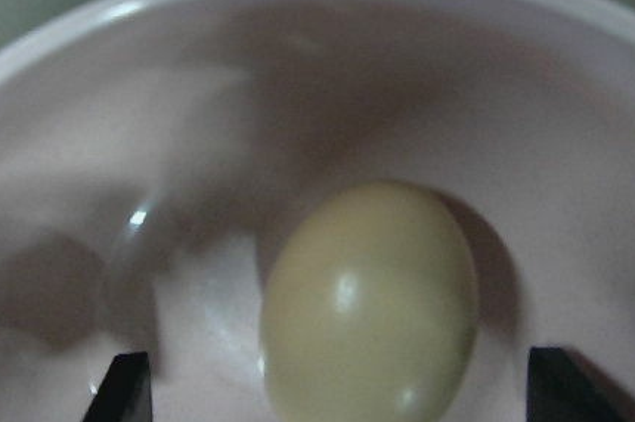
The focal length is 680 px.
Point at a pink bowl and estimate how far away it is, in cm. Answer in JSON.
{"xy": [25, 84], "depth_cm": 13.6}
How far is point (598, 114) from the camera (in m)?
0.14
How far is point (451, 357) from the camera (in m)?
0.13
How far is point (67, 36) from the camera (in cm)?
14.1
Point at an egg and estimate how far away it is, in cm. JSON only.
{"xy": [368, 320], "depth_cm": 12.4}
